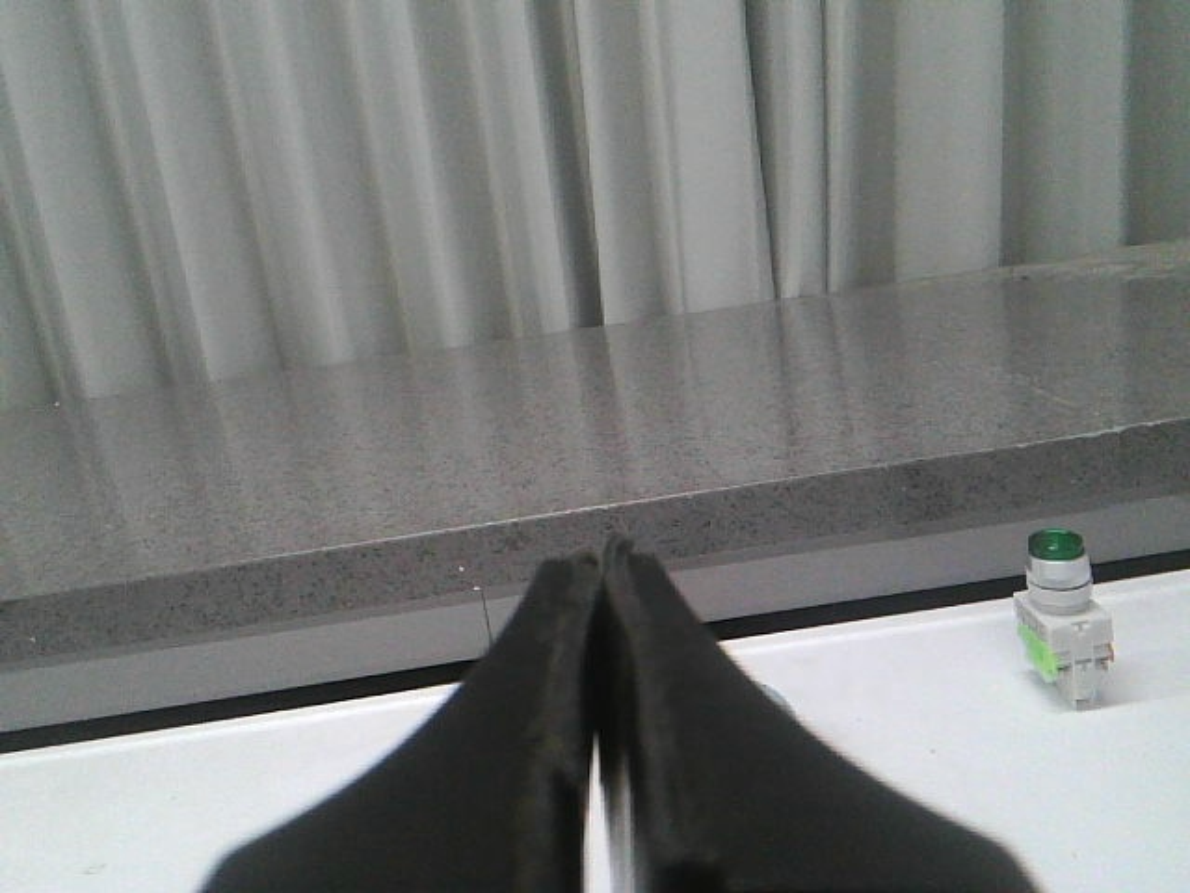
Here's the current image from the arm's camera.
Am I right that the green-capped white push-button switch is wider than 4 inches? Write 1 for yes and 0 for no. 0
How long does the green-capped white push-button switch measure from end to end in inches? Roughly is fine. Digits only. 3
